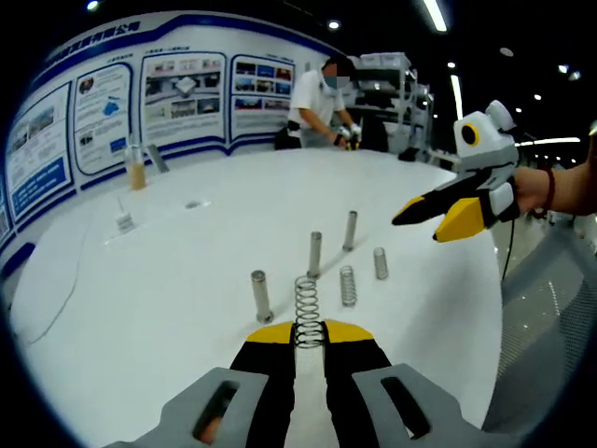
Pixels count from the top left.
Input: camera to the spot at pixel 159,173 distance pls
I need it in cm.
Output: ~78.6 cm
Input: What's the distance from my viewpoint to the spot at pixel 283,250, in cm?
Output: ~27.8 cm
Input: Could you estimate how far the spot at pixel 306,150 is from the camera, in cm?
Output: ~127.0 cm
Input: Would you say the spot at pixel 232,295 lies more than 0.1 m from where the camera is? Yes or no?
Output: yes
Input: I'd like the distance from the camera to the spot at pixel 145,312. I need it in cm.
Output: ~15.6 cm
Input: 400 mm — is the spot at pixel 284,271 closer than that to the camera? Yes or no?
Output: yes
